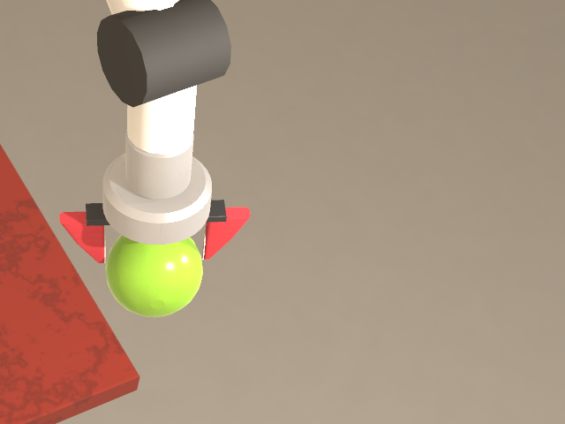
hey which is further back, point (86,357) or point (250,90) Answer: point (250,90)
Check if point (166,64) is closer to camera than point (133,261). Answer: Yep.
What's the straight distance from point (133,261) over to point (269,187) (meters)? Digits only. Answer: 1.61
